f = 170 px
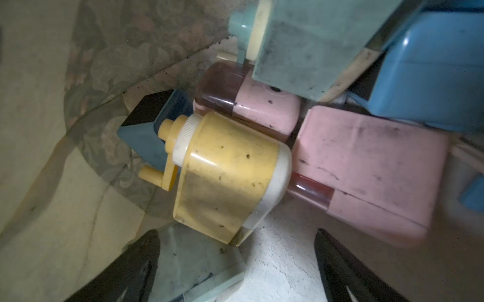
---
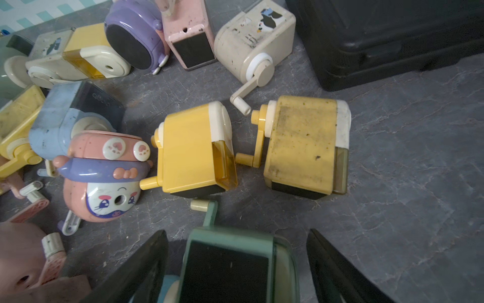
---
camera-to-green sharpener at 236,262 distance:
8.8 cm.
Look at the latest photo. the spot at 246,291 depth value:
8.3 cm.
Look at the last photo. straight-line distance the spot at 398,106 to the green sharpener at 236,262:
21.5 cm.
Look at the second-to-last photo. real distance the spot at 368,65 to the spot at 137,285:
14.2 cm.
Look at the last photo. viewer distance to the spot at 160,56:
24.0 cm.
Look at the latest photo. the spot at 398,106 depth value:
17.8 cm.
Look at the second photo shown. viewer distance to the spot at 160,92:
25.2 cm.
